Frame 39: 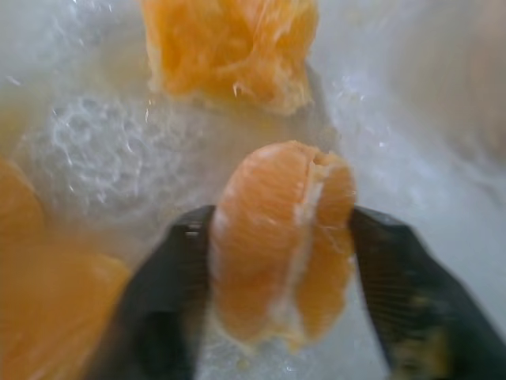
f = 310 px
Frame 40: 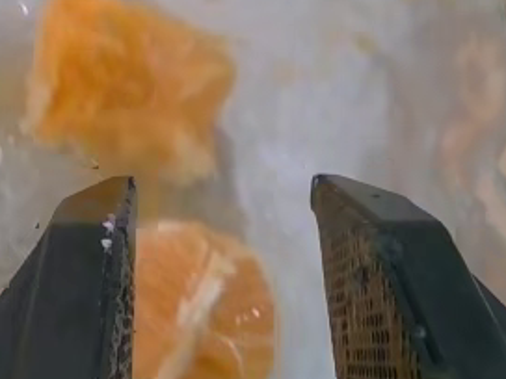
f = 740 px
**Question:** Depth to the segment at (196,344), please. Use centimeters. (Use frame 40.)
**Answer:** about 15.9 cm

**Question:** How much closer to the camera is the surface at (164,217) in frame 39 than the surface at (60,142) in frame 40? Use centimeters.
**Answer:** 5.3 cm

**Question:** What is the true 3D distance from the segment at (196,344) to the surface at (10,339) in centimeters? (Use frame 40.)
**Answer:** about 9.7 cm

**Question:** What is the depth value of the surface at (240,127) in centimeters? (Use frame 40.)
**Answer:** about 19.0 cm

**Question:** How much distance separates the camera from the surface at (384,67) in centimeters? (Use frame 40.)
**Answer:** about 20.7 cm

